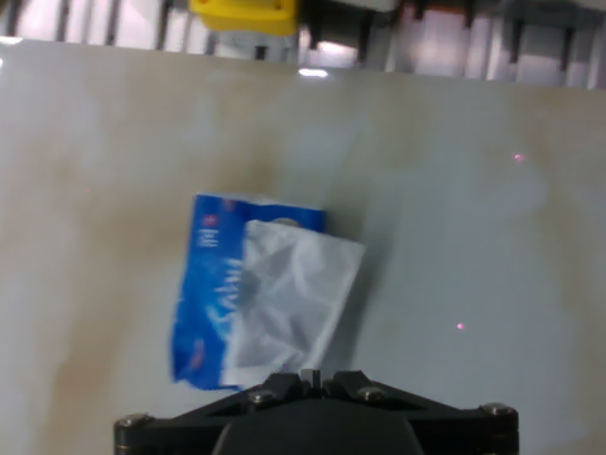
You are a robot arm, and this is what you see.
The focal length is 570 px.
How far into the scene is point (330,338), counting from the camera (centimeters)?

42.4 cm

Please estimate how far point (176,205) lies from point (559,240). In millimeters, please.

304 mm

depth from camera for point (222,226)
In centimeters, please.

40.6 cm

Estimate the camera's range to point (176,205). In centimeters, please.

45.8 cm

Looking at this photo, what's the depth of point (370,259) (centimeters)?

44.9 cm

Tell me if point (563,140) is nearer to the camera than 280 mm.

no

